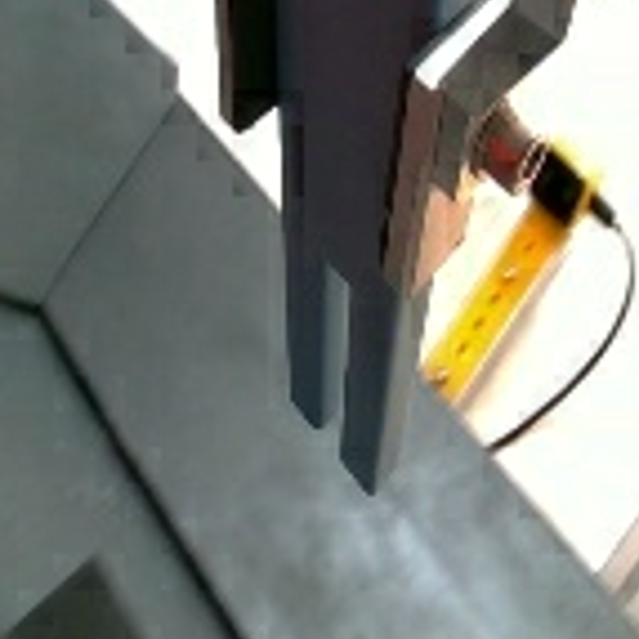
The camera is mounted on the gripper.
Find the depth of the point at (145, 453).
About 17.4 inches

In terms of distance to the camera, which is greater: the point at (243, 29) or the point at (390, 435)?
The point at (390, 435)

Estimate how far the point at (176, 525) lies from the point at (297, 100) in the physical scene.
About 12.2 inches

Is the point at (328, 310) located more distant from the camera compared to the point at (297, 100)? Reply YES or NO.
YES

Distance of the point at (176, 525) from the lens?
About 16.5 inches

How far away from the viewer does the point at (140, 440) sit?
About 17.5 inches

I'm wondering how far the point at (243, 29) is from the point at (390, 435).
About 4.0 inches

